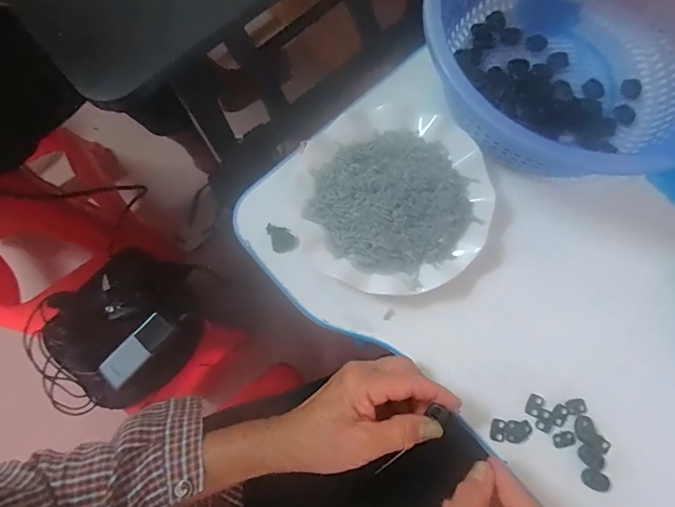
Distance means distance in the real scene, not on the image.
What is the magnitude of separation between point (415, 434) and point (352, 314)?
11.6 centimetres

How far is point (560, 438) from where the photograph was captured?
1.195ft

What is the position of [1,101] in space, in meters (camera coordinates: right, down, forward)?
(-0.449, -0.203, 0.565)

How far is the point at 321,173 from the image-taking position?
0.409 meters

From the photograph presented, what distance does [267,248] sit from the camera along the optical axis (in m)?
0.412

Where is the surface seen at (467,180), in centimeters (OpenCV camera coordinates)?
(12.6, -7.0, 40.8)

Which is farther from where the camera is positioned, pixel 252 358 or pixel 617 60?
pixel 252 358

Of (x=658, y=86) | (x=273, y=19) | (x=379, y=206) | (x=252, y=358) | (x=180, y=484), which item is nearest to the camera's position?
(x=180, y=484)

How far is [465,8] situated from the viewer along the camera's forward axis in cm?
44.4

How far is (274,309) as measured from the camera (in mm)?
1029

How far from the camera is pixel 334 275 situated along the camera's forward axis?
379mm

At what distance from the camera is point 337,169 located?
1.323 ft

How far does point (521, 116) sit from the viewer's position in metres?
0.422

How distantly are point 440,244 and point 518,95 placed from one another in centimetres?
18.3

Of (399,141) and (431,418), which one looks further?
(399,141)

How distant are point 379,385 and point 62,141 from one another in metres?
1.083

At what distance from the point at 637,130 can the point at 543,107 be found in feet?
0.313

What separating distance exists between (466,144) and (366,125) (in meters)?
0.100

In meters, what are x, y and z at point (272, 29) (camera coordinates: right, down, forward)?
(-0.083, -0.284, 0.538)

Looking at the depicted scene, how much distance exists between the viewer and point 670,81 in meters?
0.421

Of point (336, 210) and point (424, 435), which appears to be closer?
point (424, 435)

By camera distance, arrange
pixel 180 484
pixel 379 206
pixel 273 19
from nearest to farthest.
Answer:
pixel 180 484
pixel 379 206
pixel 273 19

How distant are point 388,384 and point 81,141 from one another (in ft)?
3.606
